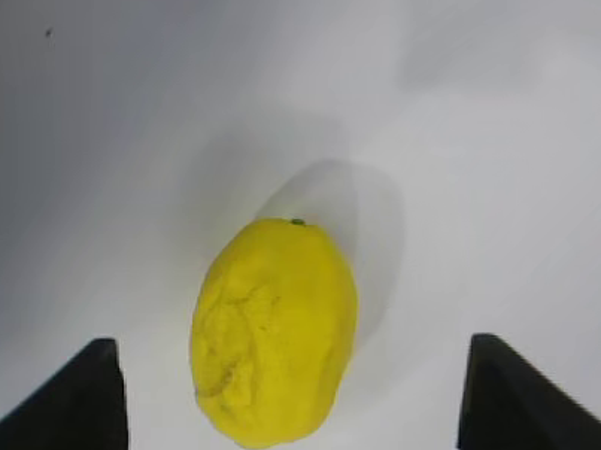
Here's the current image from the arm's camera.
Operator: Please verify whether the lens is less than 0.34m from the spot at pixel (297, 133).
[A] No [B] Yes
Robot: B
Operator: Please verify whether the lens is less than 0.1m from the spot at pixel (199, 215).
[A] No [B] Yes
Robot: A
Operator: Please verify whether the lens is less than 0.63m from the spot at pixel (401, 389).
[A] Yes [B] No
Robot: A
